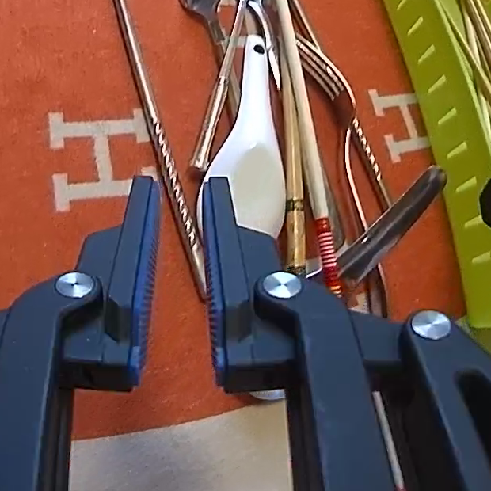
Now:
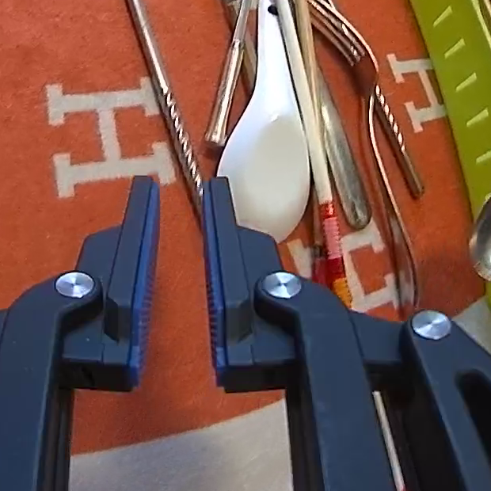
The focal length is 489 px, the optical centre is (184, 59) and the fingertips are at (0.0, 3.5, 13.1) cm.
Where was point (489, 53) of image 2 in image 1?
[467, 89]
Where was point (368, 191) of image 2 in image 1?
[343, 216]
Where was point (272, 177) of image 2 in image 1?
[250, 200]
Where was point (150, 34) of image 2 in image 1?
[144, 70]
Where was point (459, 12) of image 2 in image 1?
[441, 50]
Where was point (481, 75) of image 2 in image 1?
[460, 110]
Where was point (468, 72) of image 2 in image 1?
[448, 107]
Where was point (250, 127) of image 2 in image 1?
[231, 154]
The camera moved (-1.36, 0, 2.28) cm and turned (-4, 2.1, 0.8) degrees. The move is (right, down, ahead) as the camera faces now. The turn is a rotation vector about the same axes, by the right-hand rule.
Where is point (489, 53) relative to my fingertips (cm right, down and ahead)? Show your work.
Same point in image 1: (467, 89)
Lens distortion: too large to triangulate
Estimated depth ≈ 21.3 cm
Right of the camera ≈ 15.4 cm
Down from the camera ≈ -0.3 cm
From the fingertips = (right, down, depth) - fingertips = (15.4, -0.3, 21.3) - (0.0, 3.5, 13.1) = (15.4, -3.8, 8.2) cm
If I closed now, would that point be between the fingertips? no
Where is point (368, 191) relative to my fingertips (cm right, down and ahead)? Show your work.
Same point in image 1: (343, 216)
Lens distortion: large, but it has little effect on this depth
Without the rotation = (343, 216) rotated by (4, -2.1, -0.8) degrees = (322, 176)
Shift in x = 322 - 368 = -46 px
Pixels from centre = 322 - 184 = 138 px
Depth = (focal length × move right - pixels from centre × move ahead) / shift = (489 × (-1.36) - 138 × 2.28) / (-46) = (-665.04 - 314.64) / (-46) = -979.68 / (-46) = 21.3 cm
Right of the camera ≈ 8.7 cm
Down from the camera ≈ 6.2 cm
From the fingertips = (right, down, depth) - fingertips = (8.7, 6.2, 21.3) - (0.0, 3.5, 13.1) = (8.7, 2.7, 8.2) cm
If I closed now, would that point be between the fingertips? no
